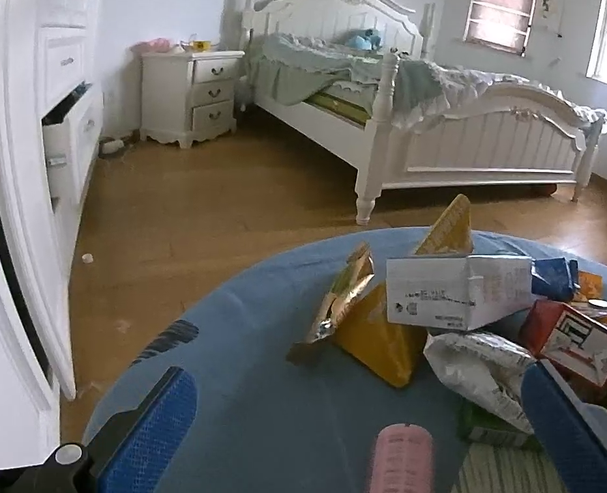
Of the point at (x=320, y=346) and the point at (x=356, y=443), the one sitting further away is the point at (x=320, y=346).
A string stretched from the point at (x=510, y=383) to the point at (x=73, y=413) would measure 36.1 in.
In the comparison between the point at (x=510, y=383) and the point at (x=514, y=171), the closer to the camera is the point at (x=510, y=383).
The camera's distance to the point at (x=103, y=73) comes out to 82.0 in.
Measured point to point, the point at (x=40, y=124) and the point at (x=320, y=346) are 35.5 in apart.
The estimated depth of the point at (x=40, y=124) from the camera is 30.3 in.
